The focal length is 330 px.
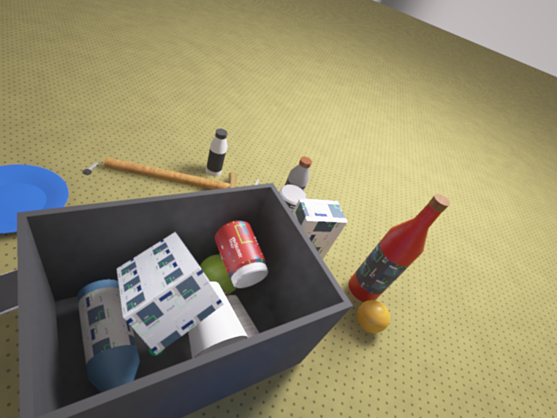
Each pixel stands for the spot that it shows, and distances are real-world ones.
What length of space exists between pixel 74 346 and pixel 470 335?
2.718 ft

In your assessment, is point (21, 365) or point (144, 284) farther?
point (144, 284)

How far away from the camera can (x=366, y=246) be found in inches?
35.07

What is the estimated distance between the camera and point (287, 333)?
417 mm

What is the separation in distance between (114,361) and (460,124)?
1.935 metres

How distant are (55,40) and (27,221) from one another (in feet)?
3.543

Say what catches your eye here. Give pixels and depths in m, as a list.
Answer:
- plate (17, 194): 0.678 m
- box (165, 293): 0.402 m
- bottle (217, 153): 0.852 m

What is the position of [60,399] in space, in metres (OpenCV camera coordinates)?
(-0.297, 0.260, 0.442)

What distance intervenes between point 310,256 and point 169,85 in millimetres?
944

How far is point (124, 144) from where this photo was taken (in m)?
0.890

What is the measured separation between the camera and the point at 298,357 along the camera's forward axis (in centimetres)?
56.6

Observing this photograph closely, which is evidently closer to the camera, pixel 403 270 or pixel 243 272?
pixel 243 272

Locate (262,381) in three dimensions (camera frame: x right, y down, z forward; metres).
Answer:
(-0.028, 0.301, 0.569)

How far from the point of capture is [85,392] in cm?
48.1

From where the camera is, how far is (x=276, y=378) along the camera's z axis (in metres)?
0.580

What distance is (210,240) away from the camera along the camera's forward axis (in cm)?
63.5

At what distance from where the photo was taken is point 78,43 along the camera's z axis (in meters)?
1.196
